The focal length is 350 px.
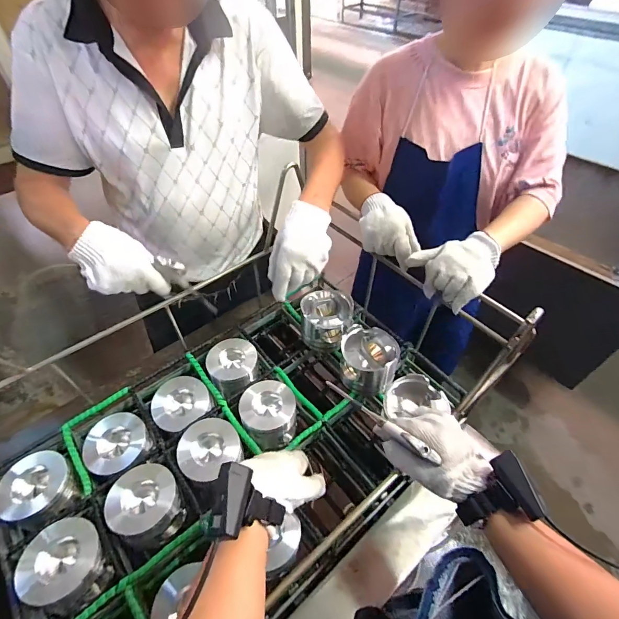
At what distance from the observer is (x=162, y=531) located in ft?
1.952

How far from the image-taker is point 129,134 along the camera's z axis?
60.7 centimetres

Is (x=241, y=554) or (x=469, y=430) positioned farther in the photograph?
(x=469, y=430)

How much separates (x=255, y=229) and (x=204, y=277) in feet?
0.571

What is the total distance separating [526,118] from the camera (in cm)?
67.2

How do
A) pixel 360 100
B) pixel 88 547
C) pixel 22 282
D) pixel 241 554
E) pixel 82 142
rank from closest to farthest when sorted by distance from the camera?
pixel 241 554, pixel 88 547, pixel 82 142, pixel 360 100, pixel 22 282

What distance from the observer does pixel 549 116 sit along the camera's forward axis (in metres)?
0.663

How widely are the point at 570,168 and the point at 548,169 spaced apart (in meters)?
1.444

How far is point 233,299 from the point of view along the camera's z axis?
0.867 meters

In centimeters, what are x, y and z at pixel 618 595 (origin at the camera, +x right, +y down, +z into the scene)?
(29.6, 27.4, 33.7)

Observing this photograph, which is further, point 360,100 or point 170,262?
point 360,100

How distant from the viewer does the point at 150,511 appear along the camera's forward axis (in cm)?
58.5

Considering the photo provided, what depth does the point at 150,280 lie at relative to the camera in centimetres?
60.0

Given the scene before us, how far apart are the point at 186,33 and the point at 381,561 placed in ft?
3.015

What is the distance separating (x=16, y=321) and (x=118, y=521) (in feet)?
2.523

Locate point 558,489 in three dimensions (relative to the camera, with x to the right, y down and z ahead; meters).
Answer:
(0.925, 0.668, 1.308)

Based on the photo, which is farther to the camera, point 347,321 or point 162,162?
point 347,321

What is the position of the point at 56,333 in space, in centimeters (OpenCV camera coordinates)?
(-80.0, 7.5, 111.4)

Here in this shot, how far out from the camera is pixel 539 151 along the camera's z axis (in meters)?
0.685

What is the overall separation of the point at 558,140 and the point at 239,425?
2.685 feet

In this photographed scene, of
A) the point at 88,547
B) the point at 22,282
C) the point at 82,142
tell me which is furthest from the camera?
the point at 22,282

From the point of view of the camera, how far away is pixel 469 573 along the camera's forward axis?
303 millimetres
